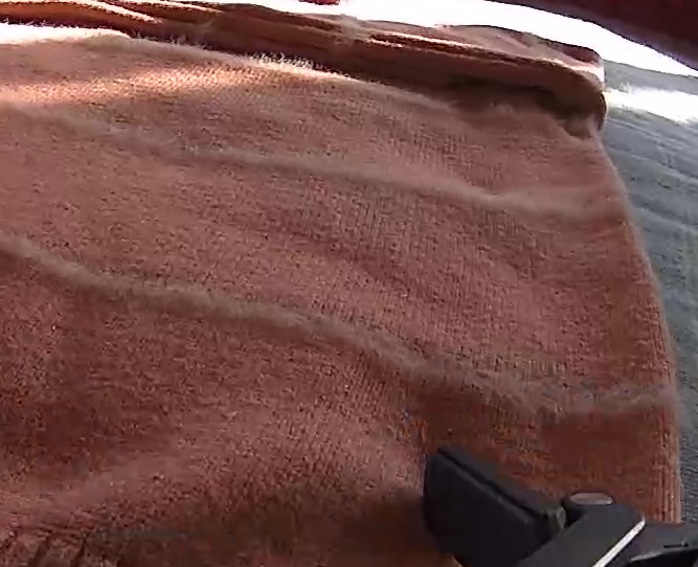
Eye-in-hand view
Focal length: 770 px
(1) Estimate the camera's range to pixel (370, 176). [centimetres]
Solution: ~25.9cm
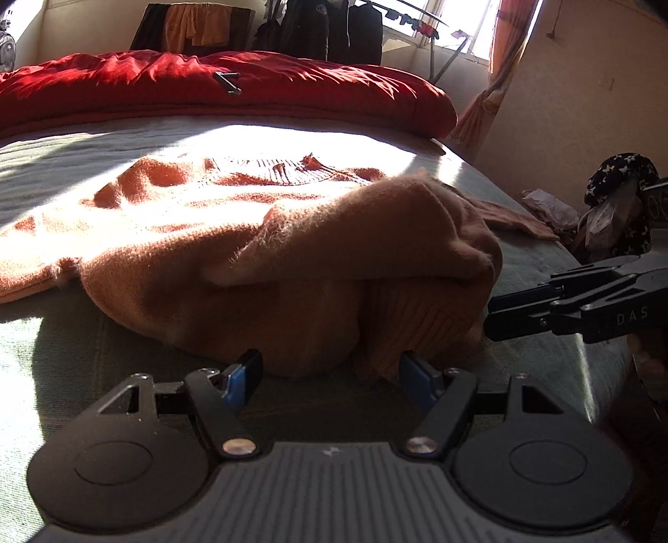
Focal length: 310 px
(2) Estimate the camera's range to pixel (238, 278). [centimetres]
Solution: ~15.8cm
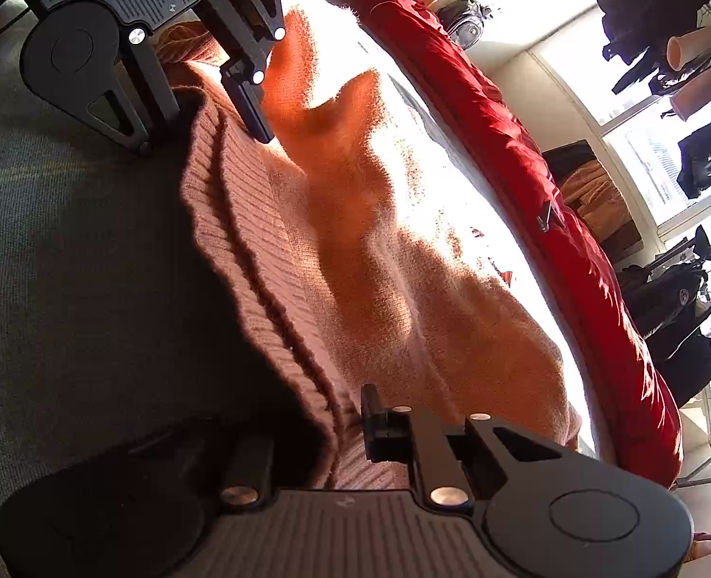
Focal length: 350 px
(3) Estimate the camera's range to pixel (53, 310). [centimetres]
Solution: ~9.4cm
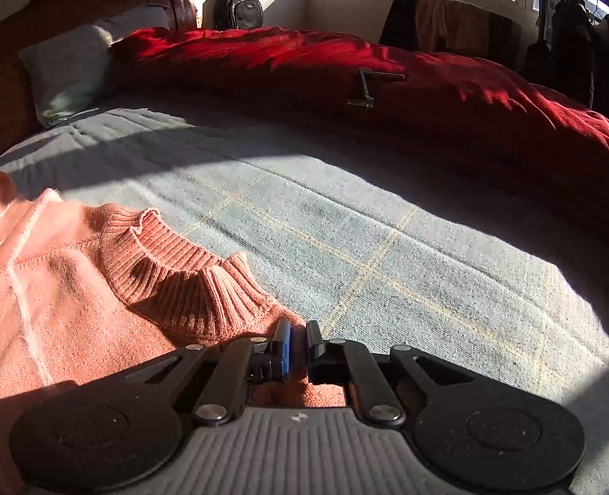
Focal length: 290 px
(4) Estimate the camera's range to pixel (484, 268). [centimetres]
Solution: ~21.4cm
